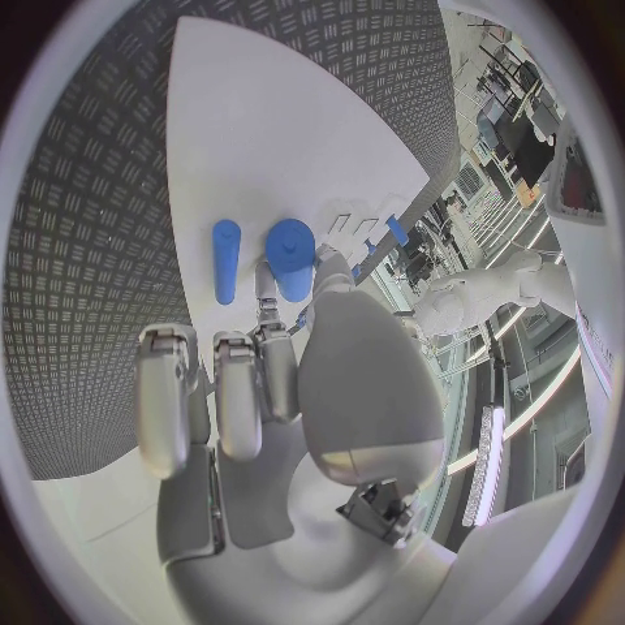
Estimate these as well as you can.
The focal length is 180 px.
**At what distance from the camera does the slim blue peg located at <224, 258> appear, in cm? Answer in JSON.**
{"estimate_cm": 8.1}

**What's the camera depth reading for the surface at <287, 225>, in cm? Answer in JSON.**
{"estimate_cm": 11.5}

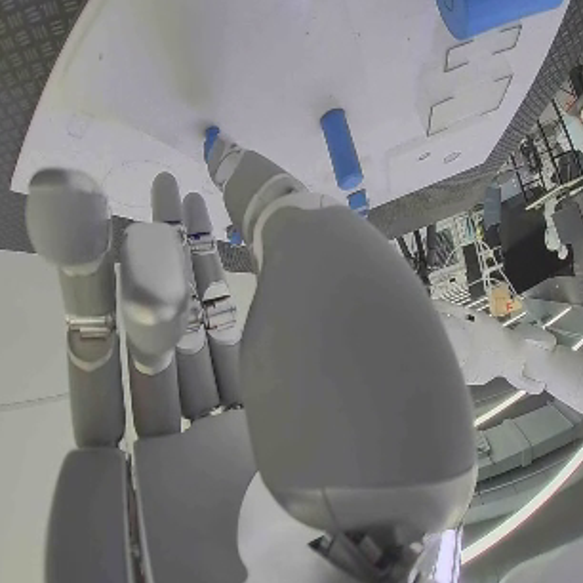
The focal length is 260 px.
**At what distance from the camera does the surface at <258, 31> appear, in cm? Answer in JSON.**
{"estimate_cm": 9.2}

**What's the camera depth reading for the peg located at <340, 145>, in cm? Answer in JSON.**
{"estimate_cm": 13.9}

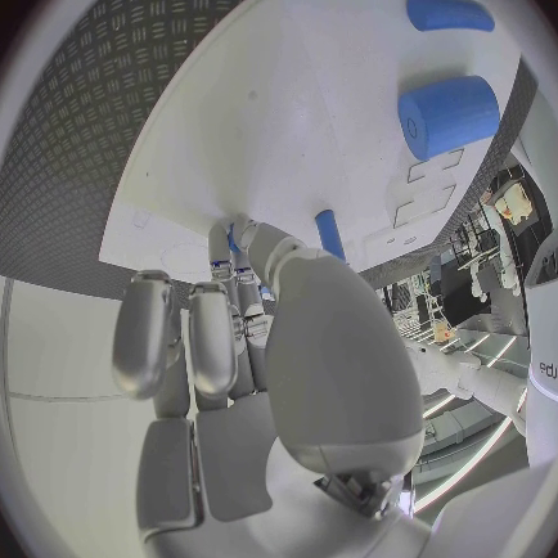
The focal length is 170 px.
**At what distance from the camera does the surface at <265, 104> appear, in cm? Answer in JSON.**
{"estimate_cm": 7.2}

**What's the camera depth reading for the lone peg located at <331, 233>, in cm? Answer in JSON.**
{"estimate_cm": 13.3}

